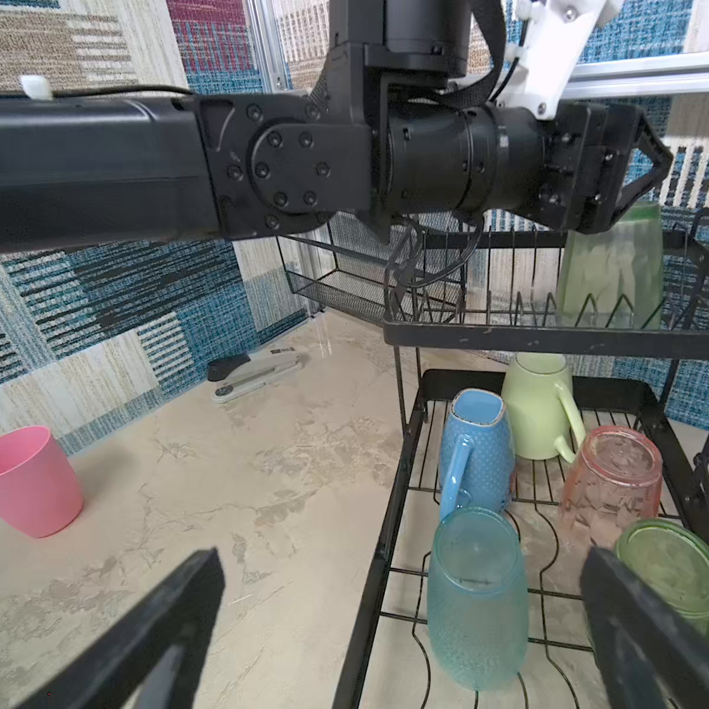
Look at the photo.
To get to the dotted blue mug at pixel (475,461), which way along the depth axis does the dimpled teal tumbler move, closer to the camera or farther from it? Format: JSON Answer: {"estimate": "farther"}
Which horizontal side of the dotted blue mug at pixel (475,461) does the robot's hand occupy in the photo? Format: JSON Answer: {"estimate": "left"}
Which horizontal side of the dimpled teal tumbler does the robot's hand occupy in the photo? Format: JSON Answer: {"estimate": "left"}
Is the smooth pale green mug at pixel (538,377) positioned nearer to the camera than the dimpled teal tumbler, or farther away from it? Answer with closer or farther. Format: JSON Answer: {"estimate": "farther"}
